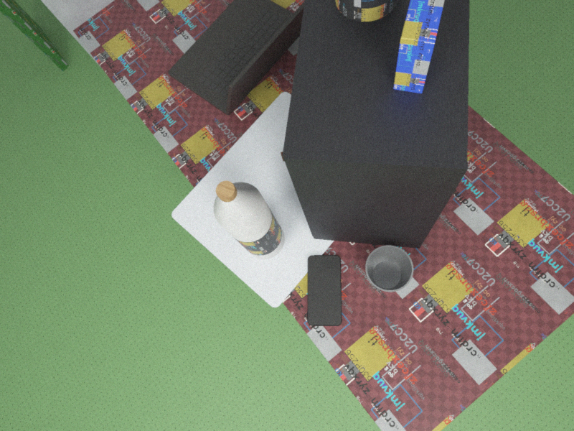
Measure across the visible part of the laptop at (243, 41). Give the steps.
Actual size ≈ 32.0 cm
Opposite edges: (197, 94), (277, 4)
Size in pixels = √((277 − 197)² + (94 − 4)²) = 120 px
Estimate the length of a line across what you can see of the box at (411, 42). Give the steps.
Actual size ≈ 3.5 cm
Opposite edges: (400, 40), (433, 47)
Size in pixels = √((433 − 400)² + (47 − 40)²) = 34 px
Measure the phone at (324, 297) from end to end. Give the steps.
Actual size ≈ 14.4 cm
Opposite edges: (324, 255), (324, 325)
Size in pixels = 325 − 255 = 70 px
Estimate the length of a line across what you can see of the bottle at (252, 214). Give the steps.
Actual size ≈ 8.5 cm
Opposite edges: (232, 236), (265, 201)
Size in pixels = √((265 − 232)² + (236 − 201)²) = 48 px
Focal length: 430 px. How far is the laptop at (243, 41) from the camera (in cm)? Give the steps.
Distance from the camera = focal length × actual size ÷ size in pixels = 430 × 32.0 ÷ 120 = 114.7 cm
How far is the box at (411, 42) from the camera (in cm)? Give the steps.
Distance from the camera = focal length × actual size ÷ size in pixels = 430 × 3.5 ÷ 34 = 44.3 cm
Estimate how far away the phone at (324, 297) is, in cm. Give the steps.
Distance from the camera = focal length × actual size ÷ size in pixels = 430 × 14.4 ÷ 70 = 88.5 cm
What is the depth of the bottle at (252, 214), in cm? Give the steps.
Distance from the camera = focal length × actual size ÷ size in pixels = 430 × 8.5 ÷ 48 = 76.1 cm
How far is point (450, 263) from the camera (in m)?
0.882
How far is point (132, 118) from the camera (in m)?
2.076
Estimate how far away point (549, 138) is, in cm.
174.0
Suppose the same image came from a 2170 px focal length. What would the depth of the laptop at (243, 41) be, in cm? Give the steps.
Distance from the camera = focal length × actual size ÷ size in pixels = 2170 × 32.0 ÷ 120 = 578.7 cm
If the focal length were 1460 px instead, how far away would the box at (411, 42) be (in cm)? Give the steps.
Distance from the camera = focal length × actual size ÷ size in pixels = 1460 × 3.5 ÷ 34 = 150.3 cm
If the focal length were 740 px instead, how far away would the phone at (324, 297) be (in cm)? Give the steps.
Distance from the camera = focal length × actual size ÷ size in pixels = 740 × 14.4 ÷ 70 = 152.2 cm
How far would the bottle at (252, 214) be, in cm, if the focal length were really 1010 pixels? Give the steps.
Distance from the camera = focal length × actual size ÷ size in pixels = 1010 × 8.5 ÷ 48 = 178.9 cm
